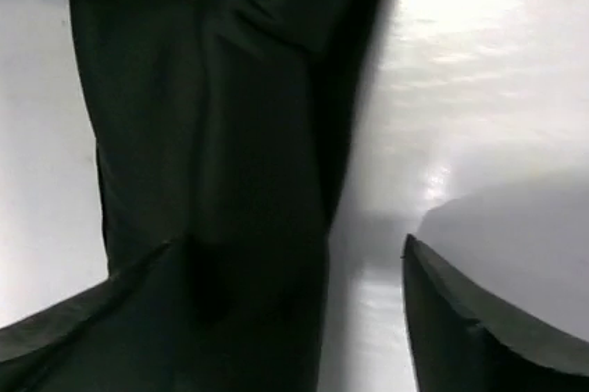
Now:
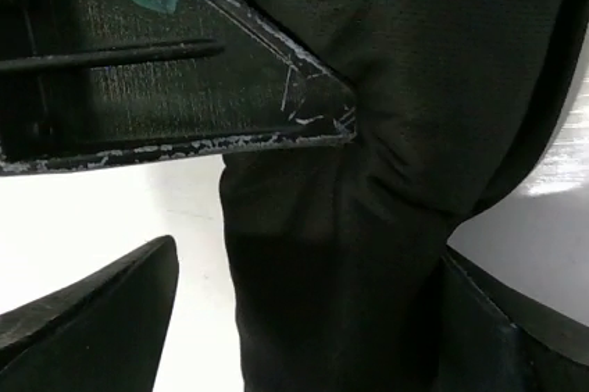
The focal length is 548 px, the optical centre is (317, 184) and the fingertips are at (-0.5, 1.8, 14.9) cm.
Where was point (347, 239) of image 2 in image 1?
[218, 79]
